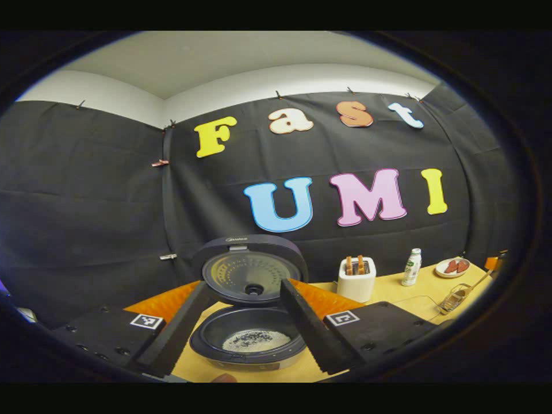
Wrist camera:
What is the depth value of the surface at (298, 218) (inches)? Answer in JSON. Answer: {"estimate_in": 34.8}
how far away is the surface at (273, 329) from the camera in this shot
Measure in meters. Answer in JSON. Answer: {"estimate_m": 0.380}
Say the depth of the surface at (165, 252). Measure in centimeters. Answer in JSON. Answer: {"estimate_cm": 93.6}
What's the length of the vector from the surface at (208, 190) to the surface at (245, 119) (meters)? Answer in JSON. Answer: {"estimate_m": 0.536}
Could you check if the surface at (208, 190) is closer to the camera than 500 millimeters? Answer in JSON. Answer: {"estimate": false}
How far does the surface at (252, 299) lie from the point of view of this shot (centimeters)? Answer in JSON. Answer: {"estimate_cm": 38.1}
